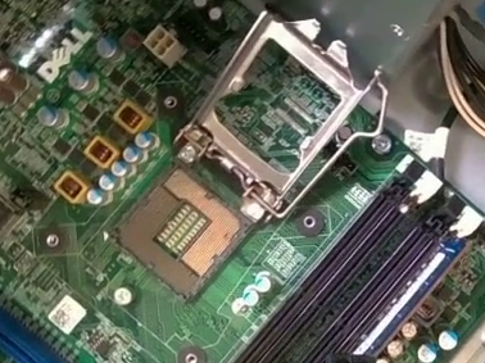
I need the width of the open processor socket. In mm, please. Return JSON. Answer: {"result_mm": 40}
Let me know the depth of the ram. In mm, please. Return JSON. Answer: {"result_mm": 192}
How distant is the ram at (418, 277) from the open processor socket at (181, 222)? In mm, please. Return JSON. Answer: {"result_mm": 98}
